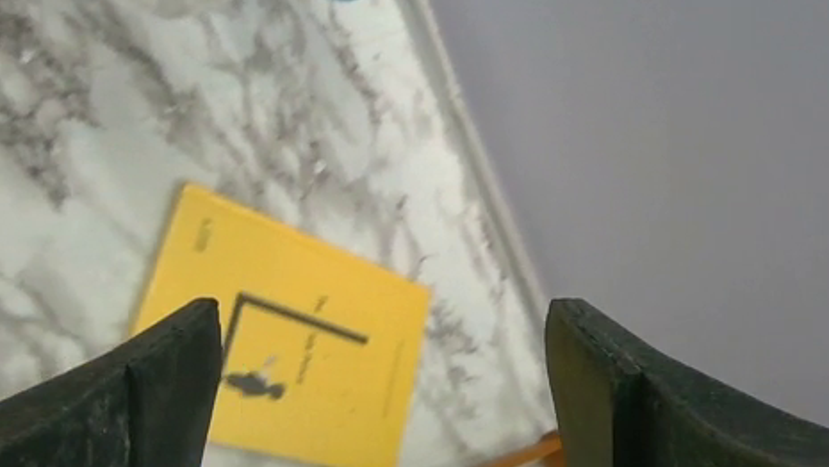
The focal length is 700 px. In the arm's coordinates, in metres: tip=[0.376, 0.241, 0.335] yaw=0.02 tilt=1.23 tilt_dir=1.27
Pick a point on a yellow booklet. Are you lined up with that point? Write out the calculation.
Yellow booklet: pixel (325, 327)
Spot straight below the gripper: (18, 359)
Gap right in the image: about 0.189 m
Gap up in the image: about 0.026 m
Image right, in the arm's axes = (cos(yaw), sin(yaw)) = (cos(0.02), sin(0.02)) = (1.000, 0.020)
Image up, in the arm's axes = (-sin(yaw), cos(yaw)) = (-0.020, 1.000)
Move = gap right * image right + gap up * image up = 0.189 * (1.000, 0.020) + 0.026 * (-0.020, 1.000) = (0.188, 0.030) m
Goal = tip + move = (0.376, 0.241) + (0.188, 0.030) = (0.564, 0.271) m
Distance to move = sqrt(0.188^2 + 0.030^2) = 0.190 m
Lined up (within 0.02 m)? 0.190 >= 0.02, so no
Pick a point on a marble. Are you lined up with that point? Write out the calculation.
Marble: pixel (27, 118)
Spot straight below the gripper: (18, 359)
Gap right in the image: about -0.010 m
Gap up in the image: about 0.136 m
Image right, in the arm's axes = (cos(yaw), sin(yaw)) = (cos(0.02), sin(0.02)) = (1.000, 0.020)
Image up, in the arm's axes = (-sin(yaw), cos(yaw)) = (-0.020, 1.000)
Move = gap right * image right + gap up * image up = -0.010 * (1.000, 0.020) + 0.136 * (-0.020, 1.000) = (-0.013, 0.136) m
Goal = tip + move = (0.376, 0.241) + (-0.013, 0.136) = (0.363, 0.377) m
Distance to move = sqrt((-0.013)^2 + 0.136^2) = 0.137 m
Lined up (within 0.02 m)? 0.137 >= 0.02, so no
